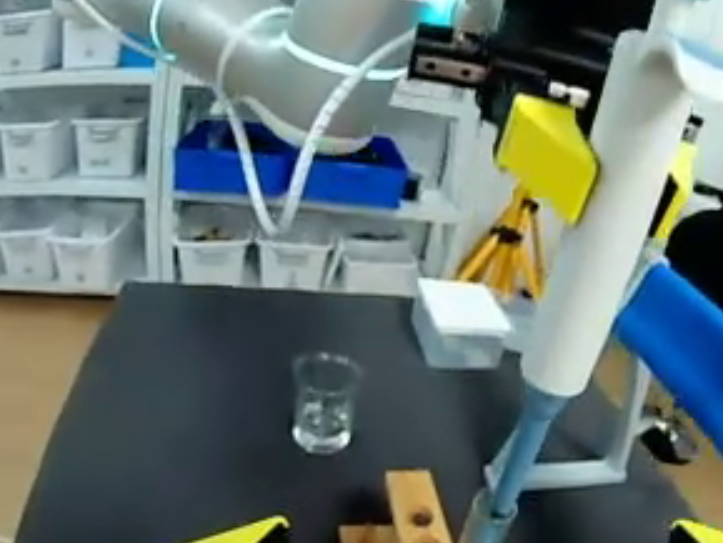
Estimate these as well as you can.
I'd like the distance from the camera to pixel (686,334).
[A] 0.322 meters
[B] 1.245 meters
[C] 0.633 meters
[D] 2.448 meters
Answer: [A]
Quick check: how far is pixel (46,271) from pixel (591,198)?
[A] 1.515 meters
[B] 2.269 meters
Answer: [B]
I need to know: is pixel (591,198) over 0.08 meters from the camera?
[A] No
[B] Yes
Answer: [B]
From where this photo was taken, how far away is pixel (46,271)?
[A] 3.221 meters
[B] 1.928 meters
[C] 0.691 meters
[D] 1.154 meters
Answer: [B]
